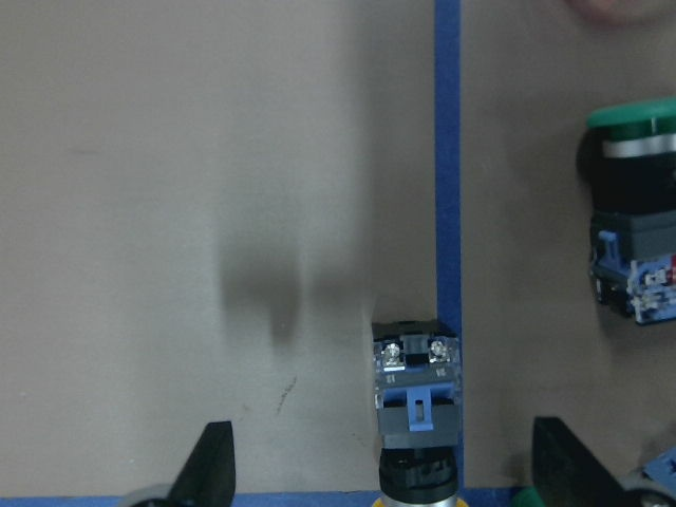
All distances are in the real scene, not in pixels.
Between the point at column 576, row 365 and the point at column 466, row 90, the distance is 5 inches.
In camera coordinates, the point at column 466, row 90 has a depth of 8 inches.
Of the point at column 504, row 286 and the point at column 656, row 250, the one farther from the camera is the point at column 504, row 286.
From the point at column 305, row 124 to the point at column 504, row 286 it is 4 inches.
